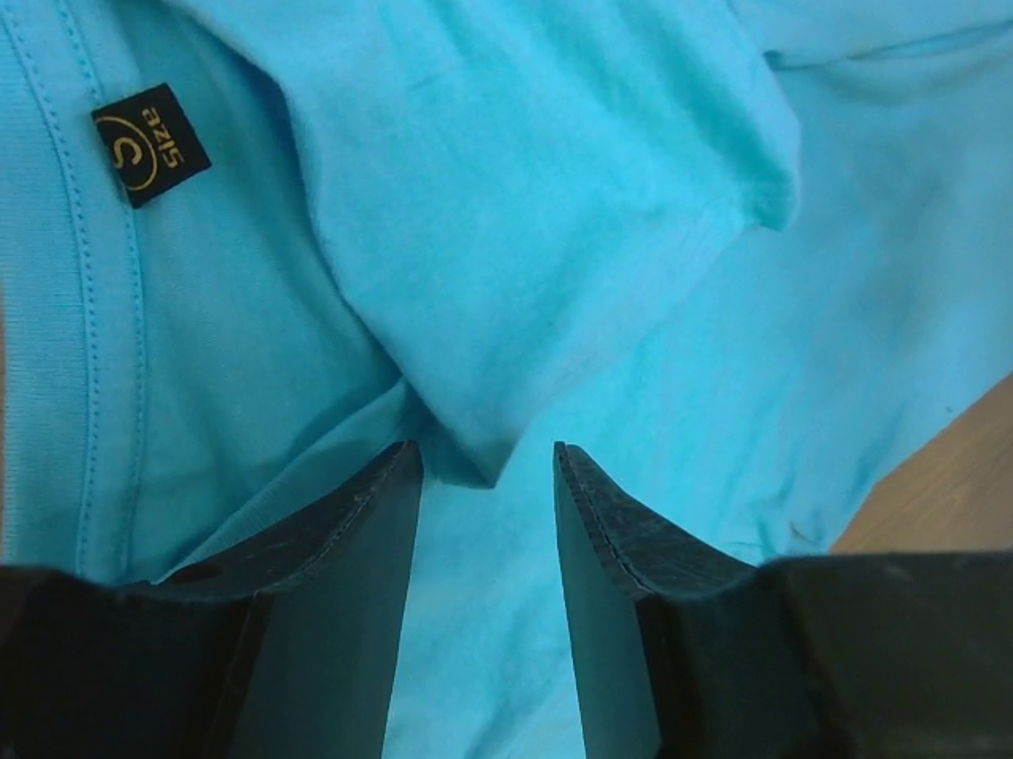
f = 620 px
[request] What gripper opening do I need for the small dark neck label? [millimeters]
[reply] 15 mm
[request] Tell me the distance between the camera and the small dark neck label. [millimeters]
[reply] 111 mm
